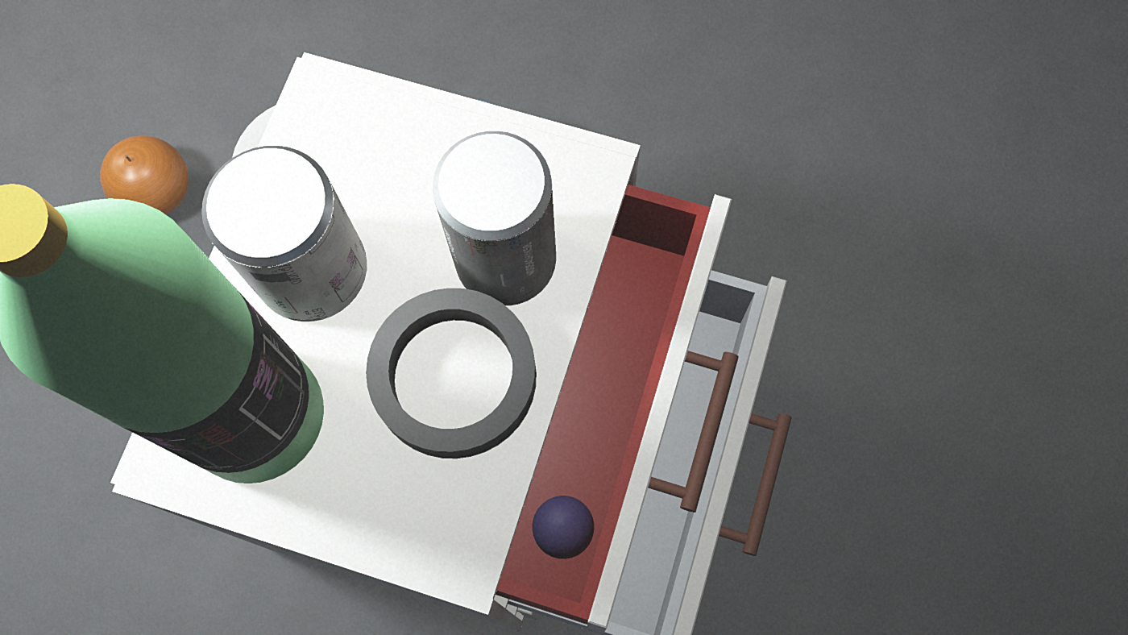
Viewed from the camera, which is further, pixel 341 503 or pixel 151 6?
pixel 151 6

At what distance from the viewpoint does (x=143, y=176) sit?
41.24 inches

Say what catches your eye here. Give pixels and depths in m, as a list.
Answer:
- can (498, 214): 0.592 m

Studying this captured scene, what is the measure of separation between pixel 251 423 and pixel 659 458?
413mm

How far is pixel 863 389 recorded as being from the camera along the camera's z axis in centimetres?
104.8

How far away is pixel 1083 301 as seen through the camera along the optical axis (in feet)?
3.514

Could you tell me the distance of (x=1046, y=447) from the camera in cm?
102.8

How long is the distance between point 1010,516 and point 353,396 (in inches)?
25.47

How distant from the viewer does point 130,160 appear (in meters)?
1.048

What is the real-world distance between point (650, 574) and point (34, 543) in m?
0.579

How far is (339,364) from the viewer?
2.280ft

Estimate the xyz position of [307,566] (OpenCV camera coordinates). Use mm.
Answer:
(-236, 229, 1005)

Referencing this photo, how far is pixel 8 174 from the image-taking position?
1.130m

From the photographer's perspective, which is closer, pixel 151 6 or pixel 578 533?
pixel 578 533

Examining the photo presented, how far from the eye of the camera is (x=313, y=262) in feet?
2.035

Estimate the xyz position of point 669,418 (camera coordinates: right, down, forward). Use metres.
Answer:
(0.088, 0.084, 0.912)

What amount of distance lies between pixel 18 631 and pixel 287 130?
1.868 feet
